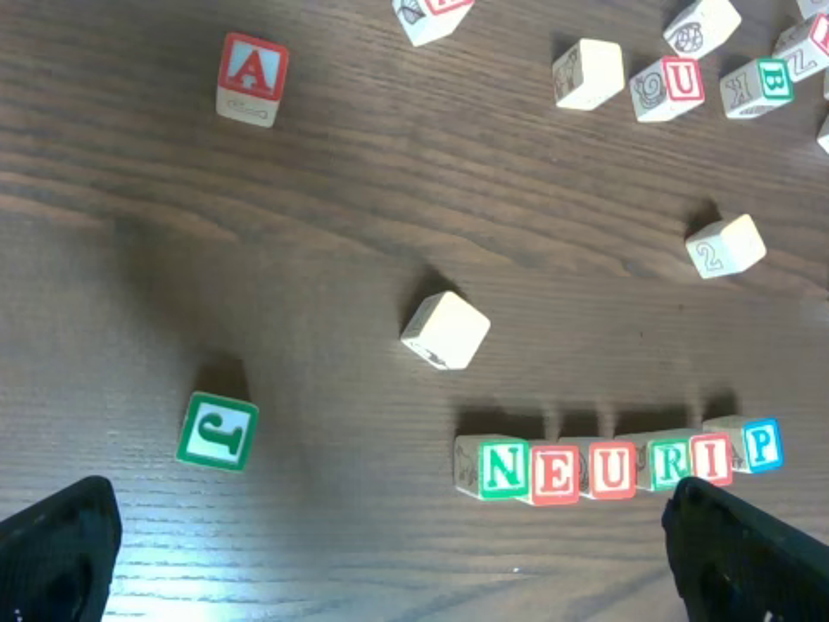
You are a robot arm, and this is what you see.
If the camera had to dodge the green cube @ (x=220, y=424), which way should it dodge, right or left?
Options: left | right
right
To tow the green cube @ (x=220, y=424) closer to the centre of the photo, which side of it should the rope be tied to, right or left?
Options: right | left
right
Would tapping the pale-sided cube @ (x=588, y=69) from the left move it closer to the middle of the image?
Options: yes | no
no
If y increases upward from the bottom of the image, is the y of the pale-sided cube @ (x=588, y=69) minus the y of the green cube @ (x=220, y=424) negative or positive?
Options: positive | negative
positive
